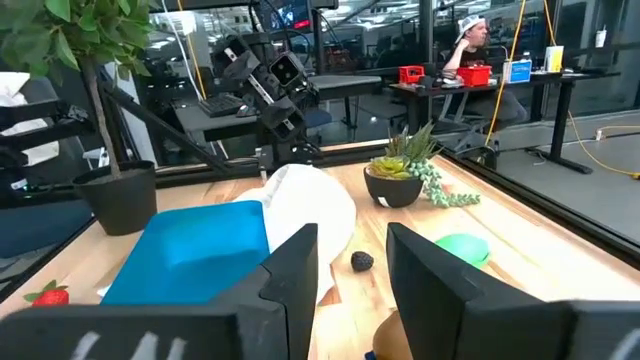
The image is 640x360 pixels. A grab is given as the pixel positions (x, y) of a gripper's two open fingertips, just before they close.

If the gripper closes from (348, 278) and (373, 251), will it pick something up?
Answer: Yes

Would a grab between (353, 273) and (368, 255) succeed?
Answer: Yes

